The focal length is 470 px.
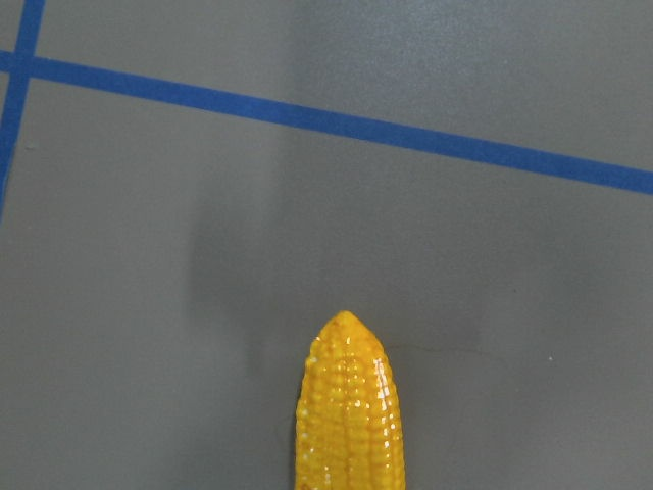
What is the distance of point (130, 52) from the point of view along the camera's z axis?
22.0cm

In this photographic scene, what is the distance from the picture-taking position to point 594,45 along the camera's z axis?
0.688 feet

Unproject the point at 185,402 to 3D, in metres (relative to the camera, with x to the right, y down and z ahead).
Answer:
(-0.067, 0.075, 0.222)

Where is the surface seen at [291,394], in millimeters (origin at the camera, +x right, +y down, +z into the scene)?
(-17, 71, 219)

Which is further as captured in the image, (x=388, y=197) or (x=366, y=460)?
(x=388, y=197)

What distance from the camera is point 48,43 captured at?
0.222 metres

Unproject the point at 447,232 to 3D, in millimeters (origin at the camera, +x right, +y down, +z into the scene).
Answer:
(55, -5, 215)

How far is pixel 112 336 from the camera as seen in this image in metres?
0.223

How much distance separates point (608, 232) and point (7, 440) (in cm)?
29.9

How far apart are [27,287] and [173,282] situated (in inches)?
2.82

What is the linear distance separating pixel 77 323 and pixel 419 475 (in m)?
0.176

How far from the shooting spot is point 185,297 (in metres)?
0.221

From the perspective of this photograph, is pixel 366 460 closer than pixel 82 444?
Yes

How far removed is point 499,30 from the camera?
0.212 metres

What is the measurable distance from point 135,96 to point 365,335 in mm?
152

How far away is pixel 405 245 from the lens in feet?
0.708

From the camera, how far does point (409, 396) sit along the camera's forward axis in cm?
21.7

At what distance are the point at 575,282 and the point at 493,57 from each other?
0.108 m

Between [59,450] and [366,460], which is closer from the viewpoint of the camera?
[366,460]

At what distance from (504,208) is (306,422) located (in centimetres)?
12.7

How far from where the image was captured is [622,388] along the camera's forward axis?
0.212m
